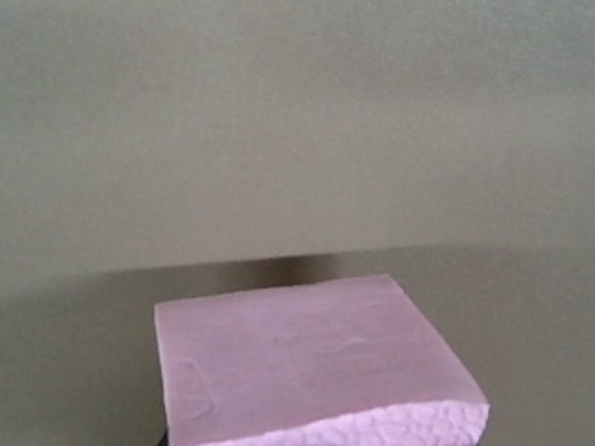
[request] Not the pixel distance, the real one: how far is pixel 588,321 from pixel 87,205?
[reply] It comes to 159 millimeters.
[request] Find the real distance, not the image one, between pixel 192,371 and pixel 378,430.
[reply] That's roughly 39 millimeters.
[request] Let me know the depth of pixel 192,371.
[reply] Roughly 145 millimeters.
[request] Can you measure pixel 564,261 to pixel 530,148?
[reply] Roughly 39 millimeters.
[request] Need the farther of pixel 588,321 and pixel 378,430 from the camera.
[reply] Pixel 588,321 is more distant.
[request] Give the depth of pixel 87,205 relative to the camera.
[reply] It's roughly 204 millimeters from the lens.
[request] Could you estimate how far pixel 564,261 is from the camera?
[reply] 223 millimeters from the camera.
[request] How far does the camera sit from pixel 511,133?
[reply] Somewhere near 209 millimeters.
